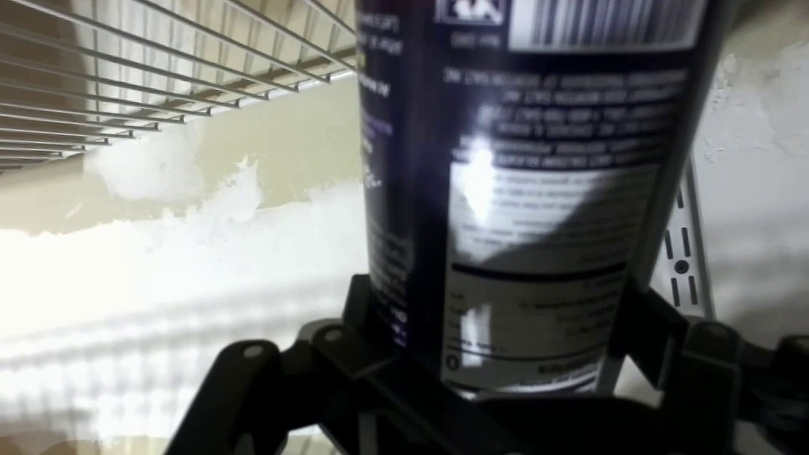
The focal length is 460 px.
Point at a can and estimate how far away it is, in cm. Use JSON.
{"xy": [532, 97], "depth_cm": 8.3}
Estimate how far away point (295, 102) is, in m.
0.365
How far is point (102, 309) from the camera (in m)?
0.445
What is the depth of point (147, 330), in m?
0.436
